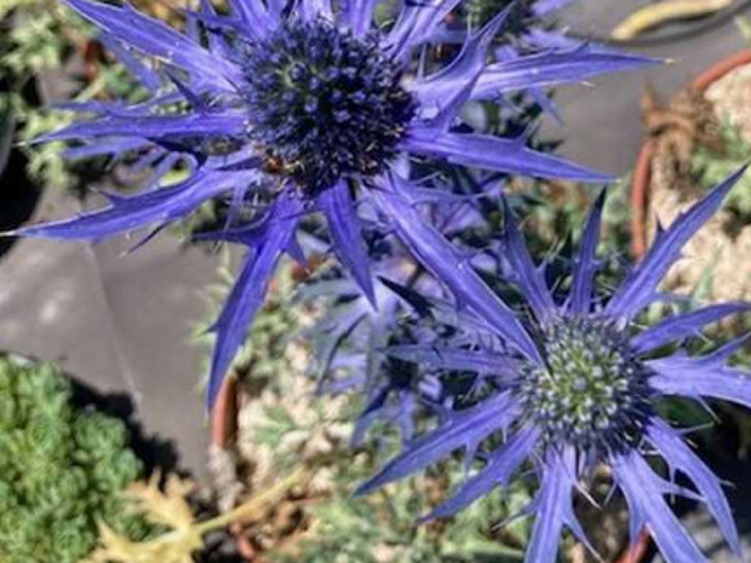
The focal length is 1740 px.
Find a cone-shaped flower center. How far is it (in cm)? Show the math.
Pixel: (324, 103)
Edge pixels: (259, 44), (386, 162)
Apparent span = √((386 - 259)² + (162 - 44)²) = 173 px
Real span ≈ 2.6 cm
Distance from the camera = focal length · real span / apparent span = 1740 · 2.6 / 173 = 26.2 cm
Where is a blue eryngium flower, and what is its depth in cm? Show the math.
Pixel: (312, 92)
Edge pixels: (30, 228), (635, 56)
Apparent span = √((635 - 30)² + (228 - 56)²) = 629 px
Real span ≈ 9.3 cm
Distance from the camera = focal length · real span / apparent span = 1740 · 9.3 / 629 = 25.7 cm
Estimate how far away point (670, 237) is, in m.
0.274
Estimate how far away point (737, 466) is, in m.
0.399
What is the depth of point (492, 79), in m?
0.250
